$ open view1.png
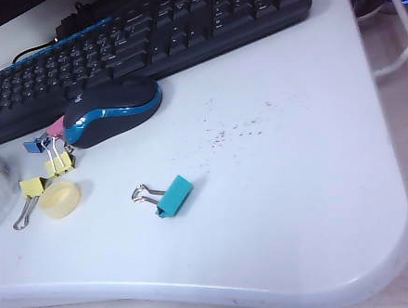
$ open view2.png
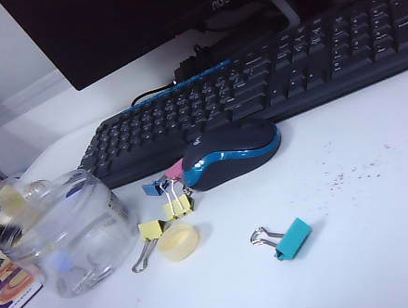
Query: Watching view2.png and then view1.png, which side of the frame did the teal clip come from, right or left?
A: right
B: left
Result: A
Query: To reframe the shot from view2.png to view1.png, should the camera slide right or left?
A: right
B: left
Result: A
